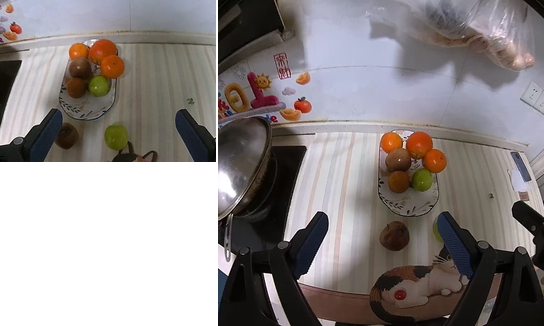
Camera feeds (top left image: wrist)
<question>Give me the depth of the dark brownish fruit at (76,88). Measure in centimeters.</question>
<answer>35.8cm</answer>
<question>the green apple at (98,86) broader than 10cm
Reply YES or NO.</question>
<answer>NO</answer>
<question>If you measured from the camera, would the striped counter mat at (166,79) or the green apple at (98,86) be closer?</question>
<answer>the green apple</answer>
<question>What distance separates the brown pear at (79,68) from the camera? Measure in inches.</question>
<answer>15.0in</answer>
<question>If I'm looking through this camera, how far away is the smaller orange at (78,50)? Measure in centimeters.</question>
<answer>42.3cm</answer>
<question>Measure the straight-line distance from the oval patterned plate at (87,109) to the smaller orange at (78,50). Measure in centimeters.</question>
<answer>17.5cm</answer>
